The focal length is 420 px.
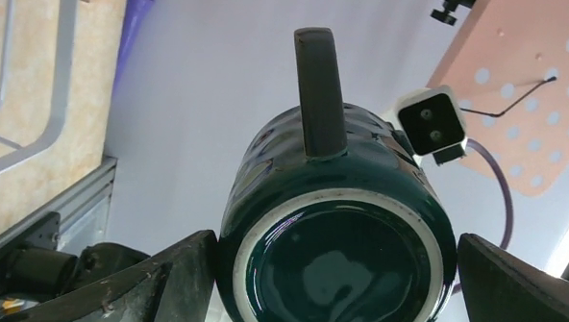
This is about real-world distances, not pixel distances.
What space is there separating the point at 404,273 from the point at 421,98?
20.3 cm

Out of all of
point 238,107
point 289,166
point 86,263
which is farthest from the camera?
point 238,107

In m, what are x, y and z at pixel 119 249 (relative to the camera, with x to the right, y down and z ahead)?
(-0.195, 0.107, 0.515)

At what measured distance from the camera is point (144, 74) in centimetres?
76.7

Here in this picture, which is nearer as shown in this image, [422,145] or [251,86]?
[422,145]

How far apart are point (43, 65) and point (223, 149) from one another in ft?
1.166

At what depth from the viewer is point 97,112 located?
0.679 meters

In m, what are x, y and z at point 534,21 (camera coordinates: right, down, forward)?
(0.306, -0.171, 0.483)

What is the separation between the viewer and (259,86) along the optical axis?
76.7 cm

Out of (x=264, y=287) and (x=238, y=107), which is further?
(x=238, y=107)

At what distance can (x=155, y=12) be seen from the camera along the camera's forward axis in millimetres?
733

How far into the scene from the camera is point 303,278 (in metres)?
0.133

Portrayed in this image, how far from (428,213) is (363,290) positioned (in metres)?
0.035

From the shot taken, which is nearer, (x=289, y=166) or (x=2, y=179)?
(x=289, y=166)

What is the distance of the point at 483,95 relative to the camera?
51.8 centimetres

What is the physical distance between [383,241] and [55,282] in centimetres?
48.6

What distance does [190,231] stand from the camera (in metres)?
0.865

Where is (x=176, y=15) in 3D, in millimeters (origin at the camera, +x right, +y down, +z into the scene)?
(-177, -241, 734)

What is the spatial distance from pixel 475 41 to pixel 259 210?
1.512 ft

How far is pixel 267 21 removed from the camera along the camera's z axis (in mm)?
732

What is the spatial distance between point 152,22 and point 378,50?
0.388 meters

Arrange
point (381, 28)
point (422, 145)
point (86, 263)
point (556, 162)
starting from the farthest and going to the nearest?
point (381, 28), point (556, 162), point (86, 263), point (422, 145)

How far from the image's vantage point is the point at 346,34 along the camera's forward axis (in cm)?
73.4
